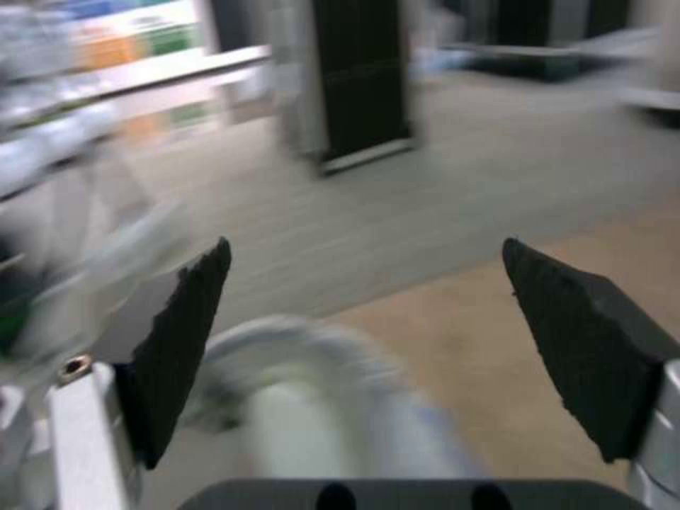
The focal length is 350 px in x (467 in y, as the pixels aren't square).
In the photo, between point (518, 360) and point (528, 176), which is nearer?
point (518, 360)

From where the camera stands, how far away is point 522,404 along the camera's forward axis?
0.513 m

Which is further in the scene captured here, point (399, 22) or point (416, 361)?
point (399, 22)

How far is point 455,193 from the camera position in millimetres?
1293

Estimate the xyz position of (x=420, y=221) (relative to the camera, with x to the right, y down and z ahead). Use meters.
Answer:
(0.274, -0.089, 1.189)

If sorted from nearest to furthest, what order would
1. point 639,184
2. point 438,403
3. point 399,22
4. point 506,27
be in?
point 438,403, point 639,184, point 399,22, point 506,27

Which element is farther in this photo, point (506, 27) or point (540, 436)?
point (506, 27)

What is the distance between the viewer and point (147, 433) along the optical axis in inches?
2.94

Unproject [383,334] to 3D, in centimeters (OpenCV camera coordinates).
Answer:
(8.1, 11.5, 66.2)

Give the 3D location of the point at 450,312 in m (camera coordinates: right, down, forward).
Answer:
(0.214, 0.084, 0.674)

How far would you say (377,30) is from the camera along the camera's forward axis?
130.3cm

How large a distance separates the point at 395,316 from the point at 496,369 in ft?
0.656

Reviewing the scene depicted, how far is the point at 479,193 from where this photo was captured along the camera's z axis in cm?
126.0

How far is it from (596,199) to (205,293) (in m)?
1.307

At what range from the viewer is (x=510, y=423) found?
1.625 ft

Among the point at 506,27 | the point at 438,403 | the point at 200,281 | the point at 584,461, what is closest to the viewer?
the point at 200,281

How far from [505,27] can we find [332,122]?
130.7 cm

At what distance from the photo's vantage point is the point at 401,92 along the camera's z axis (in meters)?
1.423

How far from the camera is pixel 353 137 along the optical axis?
1.466 metres

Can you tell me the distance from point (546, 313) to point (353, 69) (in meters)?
1.362

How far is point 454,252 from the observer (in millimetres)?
1019

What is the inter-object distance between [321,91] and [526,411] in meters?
1.130

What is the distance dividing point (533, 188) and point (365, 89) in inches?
27.22
